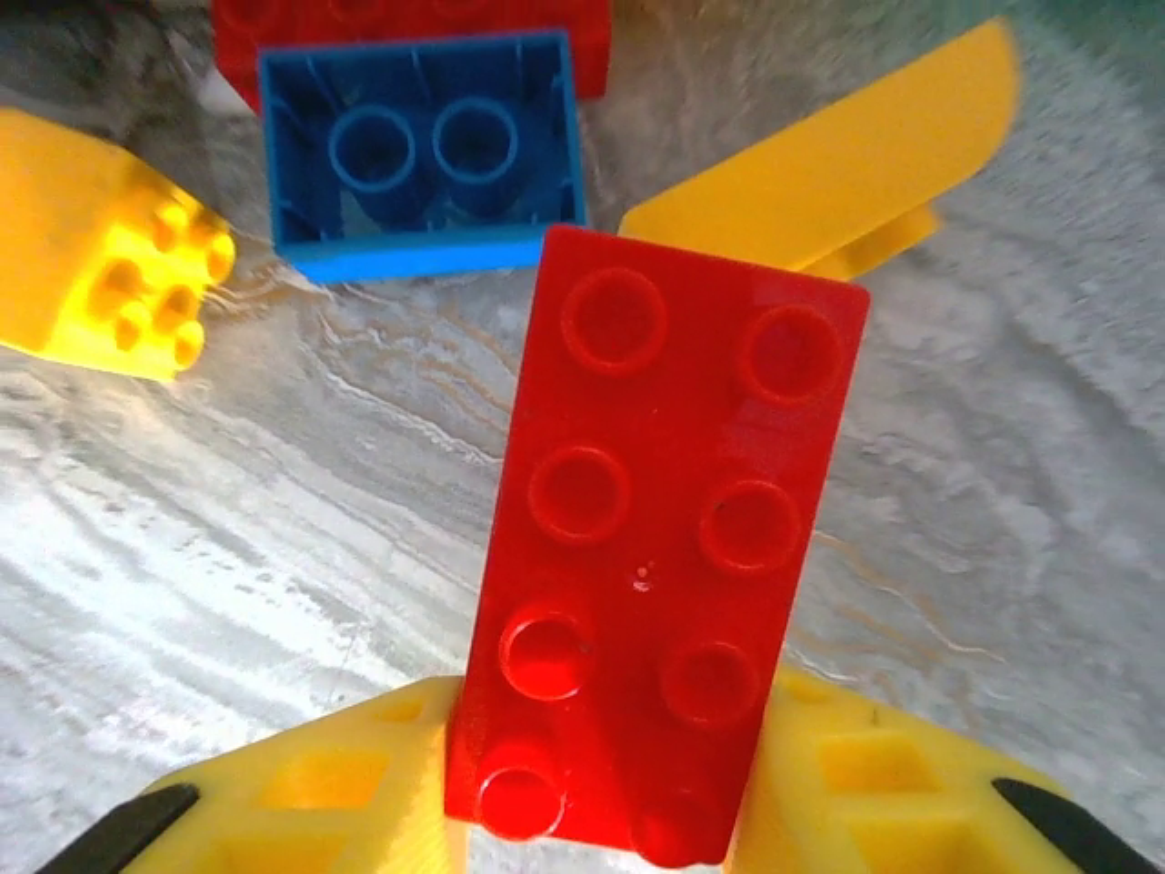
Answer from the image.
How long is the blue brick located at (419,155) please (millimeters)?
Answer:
Maybe 48 mm.
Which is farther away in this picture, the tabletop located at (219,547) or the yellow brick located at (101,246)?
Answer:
The tabletop is farther.
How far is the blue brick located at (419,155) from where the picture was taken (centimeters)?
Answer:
Approximately 11.1 cm.
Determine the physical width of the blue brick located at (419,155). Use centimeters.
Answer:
It measures about 3.4 cm.
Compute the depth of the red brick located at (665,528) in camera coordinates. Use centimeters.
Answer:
7.2 cm.
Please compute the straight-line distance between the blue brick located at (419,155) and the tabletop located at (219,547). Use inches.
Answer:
Looks like 3.1 in.
